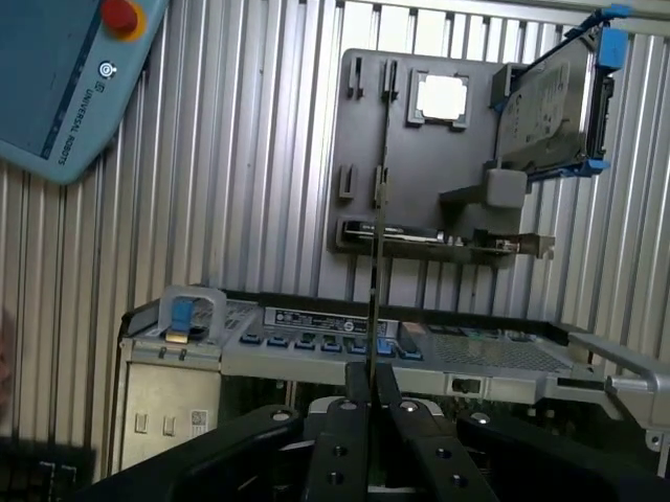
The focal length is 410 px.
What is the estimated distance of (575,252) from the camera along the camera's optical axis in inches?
18.11

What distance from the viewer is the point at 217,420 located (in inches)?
11.58

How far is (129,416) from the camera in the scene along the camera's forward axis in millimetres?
289

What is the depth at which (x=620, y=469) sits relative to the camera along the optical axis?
79 mm

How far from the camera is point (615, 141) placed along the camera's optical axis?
455 mm

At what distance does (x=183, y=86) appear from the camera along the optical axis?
0.439 meters

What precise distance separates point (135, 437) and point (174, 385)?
4.8 centimetres

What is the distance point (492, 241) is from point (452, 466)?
0.354m

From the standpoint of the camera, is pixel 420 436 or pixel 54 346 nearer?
pixel 420 436

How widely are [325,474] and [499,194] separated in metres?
0.276

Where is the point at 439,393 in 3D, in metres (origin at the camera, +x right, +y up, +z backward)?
(0.074, -0.098, -0.290)

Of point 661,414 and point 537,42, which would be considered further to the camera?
point 537,42

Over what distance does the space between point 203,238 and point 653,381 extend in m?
0.418

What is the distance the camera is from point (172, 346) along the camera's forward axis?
28.7 centimetres

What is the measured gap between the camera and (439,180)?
44.1cm

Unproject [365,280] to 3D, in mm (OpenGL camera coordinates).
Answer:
(35, -28, -456)

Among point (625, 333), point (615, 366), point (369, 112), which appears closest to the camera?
point (615, 366)
